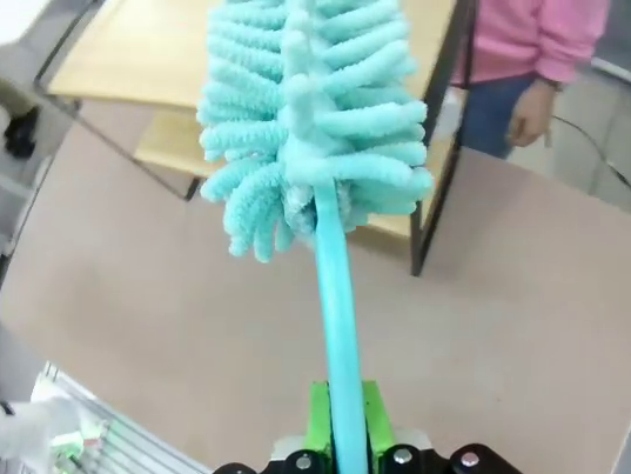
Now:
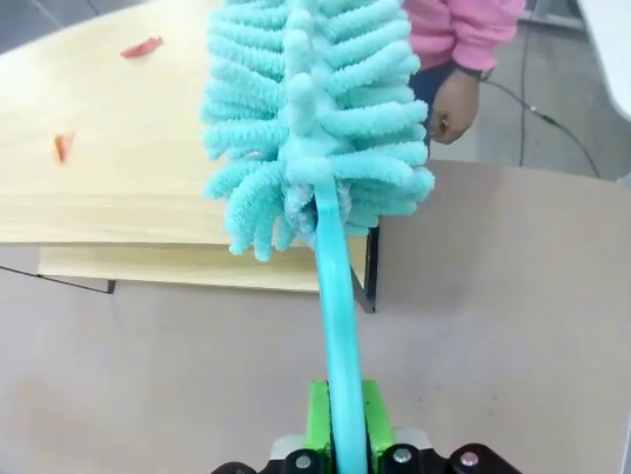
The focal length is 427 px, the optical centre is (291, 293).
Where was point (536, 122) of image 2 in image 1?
[610, 176]
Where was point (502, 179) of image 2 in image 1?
[561, 196]
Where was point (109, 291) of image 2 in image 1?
[188, 196]
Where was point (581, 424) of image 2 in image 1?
[576, 438]
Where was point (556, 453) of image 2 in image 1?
[546, 458]
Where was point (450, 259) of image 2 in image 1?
[498, 251]
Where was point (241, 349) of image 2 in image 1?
[291, 279]
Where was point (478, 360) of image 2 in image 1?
[499, 348]
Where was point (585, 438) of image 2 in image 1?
[577, 453]
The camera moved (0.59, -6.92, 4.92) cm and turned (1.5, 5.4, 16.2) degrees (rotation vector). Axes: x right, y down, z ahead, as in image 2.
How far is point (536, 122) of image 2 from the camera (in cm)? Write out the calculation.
Same point in image 1: (610, 176)
Lens distortion: too large to triangulate
Depth by eye ≈ 130.6 cm
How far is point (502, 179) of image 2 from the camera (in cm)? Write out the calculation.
Same point in image 1: (561, 196)
Lens distortion: too large to triangulate
Depth by eye ≈ 50.7 cm
